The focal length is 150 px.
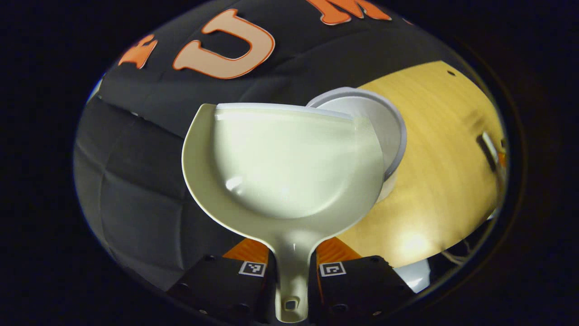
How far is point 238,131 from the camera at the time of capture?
13.5 cm

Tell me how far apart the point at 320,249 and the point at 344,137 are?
124 millimetres

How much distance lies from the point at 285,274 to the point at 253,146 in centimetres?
13.1

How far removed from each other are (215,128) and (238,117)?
28 mm

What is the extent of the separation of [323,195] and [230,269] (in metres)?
0.109

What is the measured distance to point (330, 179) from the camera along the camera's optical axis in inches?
5.47

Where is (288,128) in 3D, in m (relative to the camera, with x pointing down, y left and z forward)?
(-0.042, 0.001, 0.139)

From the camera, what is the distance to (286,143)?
139mm

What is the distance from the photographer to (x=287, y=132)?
0.455 feet

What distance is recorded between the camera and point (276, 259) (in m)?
0.087

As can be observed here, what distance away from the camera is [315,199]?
13.5 cm

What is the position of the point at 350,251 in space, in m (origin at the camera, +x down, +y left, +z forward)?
(0.071, -0.044, 0.080)

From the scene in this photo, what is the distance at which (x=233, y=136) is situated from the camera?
134 millimetres

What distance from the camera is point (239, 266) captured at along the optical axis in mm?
62
